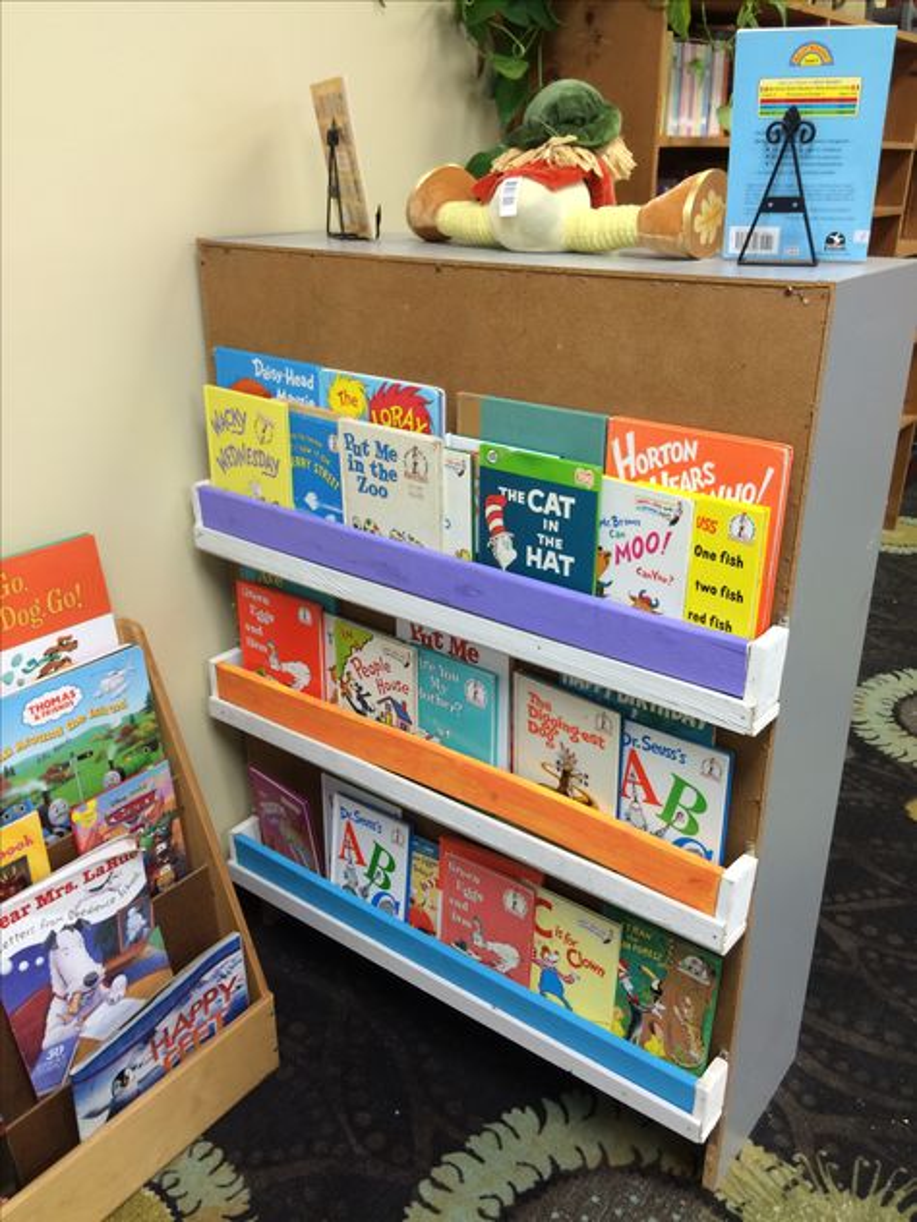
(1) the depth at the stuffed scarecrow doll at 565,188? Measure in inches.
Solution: Around 78.2 in.
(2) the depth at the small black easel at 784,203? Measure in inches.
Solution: Around 71.5 in.
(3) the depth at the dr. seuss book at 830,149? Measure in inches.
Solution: Around 70.1 in.
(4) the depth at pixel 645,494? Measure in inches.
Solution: Around 71.0 in.
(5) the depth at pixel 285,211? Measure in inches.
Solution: Around 93.3 in.
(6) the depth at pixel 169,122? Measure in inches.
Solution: Around 84.3 in.
